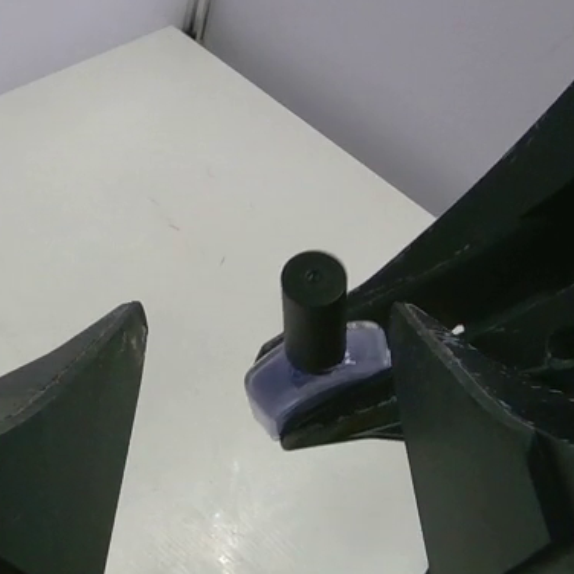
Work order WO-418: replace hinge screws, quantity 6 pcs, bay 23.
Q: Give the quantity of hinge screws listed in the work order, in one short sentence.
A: The work order lists 6 pcs of hinge screws.
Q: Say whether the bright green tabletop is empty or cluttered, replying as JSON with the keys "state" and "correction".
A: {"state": "mostly empty", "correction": "The tabletop is white or off-white, not bright green."}
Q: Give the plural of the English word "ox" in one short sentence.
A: The plural of "ox" is "oxen".
Q: The cap at (312, 307) — left of the gripper or not?
A: No
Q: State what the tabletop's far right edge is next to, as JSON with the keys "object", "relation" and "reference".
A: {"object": "tabletop", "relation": "next to", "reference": "wall"}
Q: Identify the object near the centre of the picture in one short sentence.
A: It is a small bottle with a tall black cylindrical top and a bluish-purple body, like a nail polish bottle.
